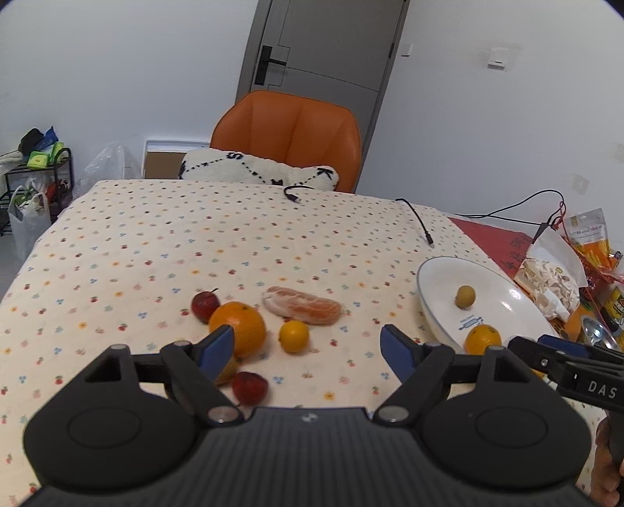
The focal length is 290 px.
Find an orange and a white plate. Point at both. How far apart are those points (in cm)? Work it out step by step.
Orange: pixel (243, 317), depth ≈ 19.6 cm
White plate: pixel (501, 305), depth ≈ 32.2 cm
Difference in the image plane ≈ 30.3 cm
Depth difference = 32.2 − 19.6 = 12.6 cm
Total distance = √(difference in the image plane² + depth difference²) = √(30.3² + 12.6²) = 32.8 cm
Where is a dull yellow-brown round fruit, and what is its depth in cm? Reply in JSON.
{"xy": [467, 295], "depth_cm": 30.2}
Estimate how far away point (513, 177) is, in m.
0.838
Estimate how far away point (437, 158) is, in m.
1.214
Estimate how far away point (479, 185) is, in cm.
100.1
